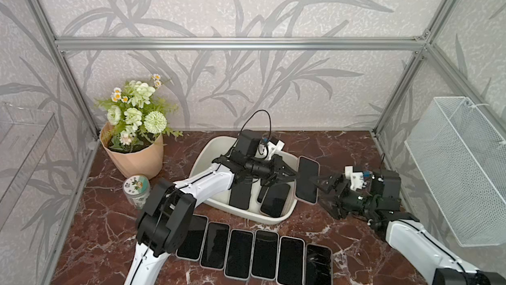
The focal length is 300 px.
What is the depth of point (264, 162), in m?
0.861
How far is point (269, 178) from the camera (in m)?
0.850
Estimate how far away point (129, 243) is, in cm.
92.4
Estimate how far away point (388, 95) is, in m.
1.148
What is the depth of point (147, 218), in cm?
60.6
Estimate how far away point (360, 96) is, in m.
1.153
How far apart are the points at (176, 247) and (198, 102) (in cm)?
68.5
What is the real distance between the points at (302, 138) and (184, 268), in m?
0.678
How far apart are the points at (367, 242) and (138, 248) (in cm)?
70.2
